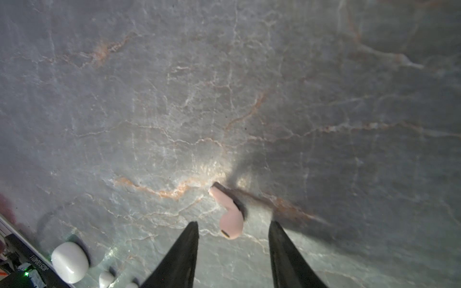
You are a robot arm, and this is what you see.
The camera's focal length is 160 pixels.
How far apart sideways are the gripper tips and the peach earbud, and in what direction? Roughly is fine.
1 mm left

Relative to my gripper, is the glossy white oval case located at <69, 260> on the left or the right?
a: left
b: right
a

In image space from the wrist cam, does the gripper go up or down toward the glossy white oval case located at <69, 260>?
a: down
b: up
a

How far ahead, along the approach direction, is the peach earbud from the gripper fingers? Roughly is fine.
8 mm

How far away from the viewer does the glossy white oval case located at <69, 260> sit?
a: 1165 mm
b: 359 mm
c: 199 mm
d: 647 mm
c

